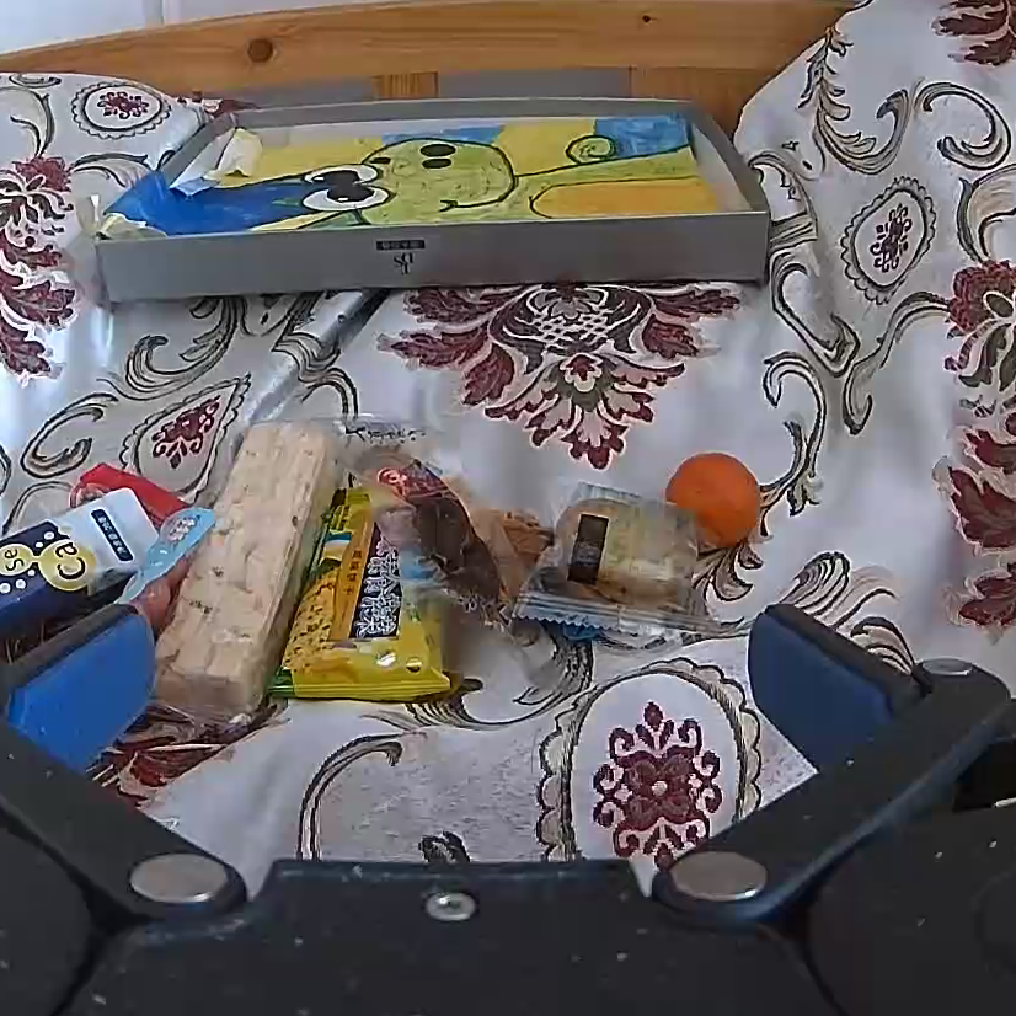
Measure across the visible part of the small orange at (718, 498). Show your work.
Physical size ≈ 3.8 cm
Edges: (687, 458), (748, 536)
Size in the image = √((748 - 687)² + (536 - 458)²) = 99 px
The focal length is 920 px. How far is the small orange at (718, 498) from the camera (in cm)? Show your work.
Depth = focal length · physical size / size in the image = 920 · 3.8 / 99 = 35.3 cm
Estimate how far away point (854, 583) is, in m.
0.267
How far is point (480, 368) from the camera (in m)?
0.418
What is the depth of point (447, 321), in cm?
44.5
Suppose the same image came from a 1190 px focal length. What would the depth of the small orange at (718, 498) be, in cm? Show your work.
Depth = focal length · physical size / size in the image = 1190 · 3.8 / 99 = 45.7 cm
